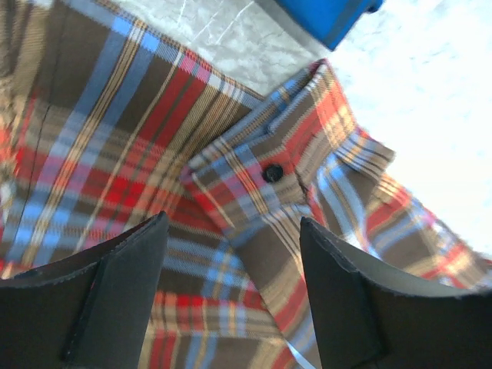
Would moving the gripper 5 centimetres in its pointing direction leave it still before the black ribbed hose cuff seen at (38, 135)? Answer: I don't see a black ribbed hose cuff.
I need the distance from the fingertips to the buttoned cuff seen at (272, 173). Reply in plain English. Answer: 4.2 centimetres from the fingertips.
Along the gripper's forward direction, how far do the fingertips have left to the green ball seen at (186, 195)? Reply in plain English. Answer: I'd need a view that shows the green ball, and this one doesn't.
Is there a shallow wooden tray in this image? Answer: no
